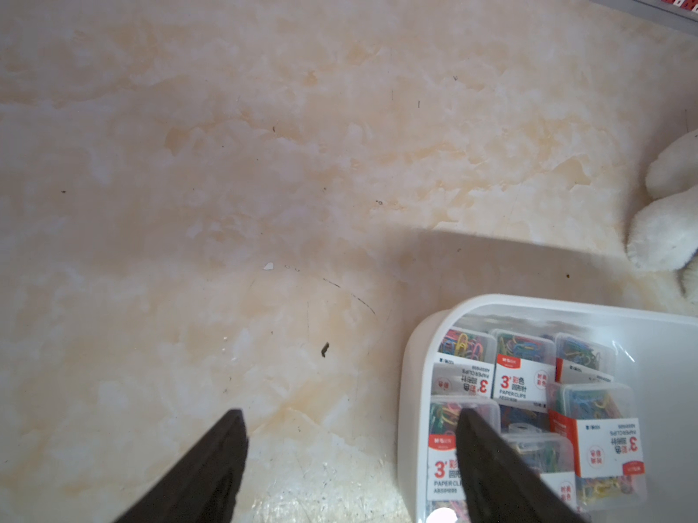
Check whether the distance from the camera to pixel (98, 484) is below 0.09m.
no

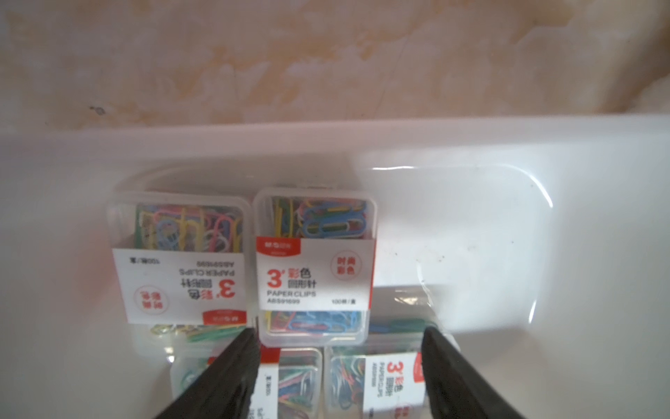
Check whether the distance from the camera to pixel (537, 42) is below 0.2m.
yes

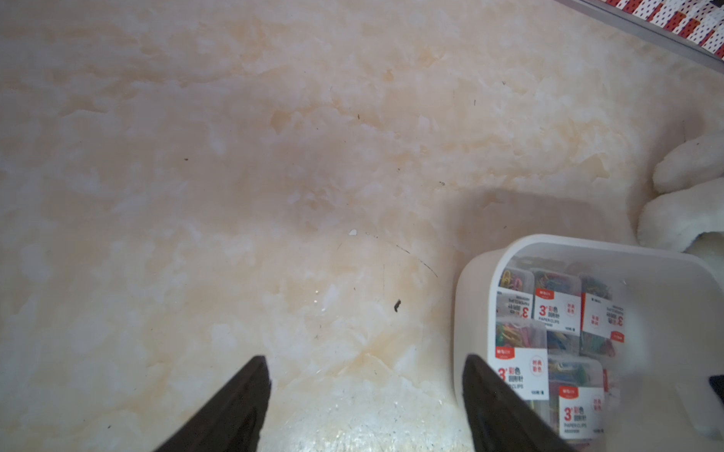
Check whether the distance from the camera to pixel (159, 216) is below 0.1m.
no

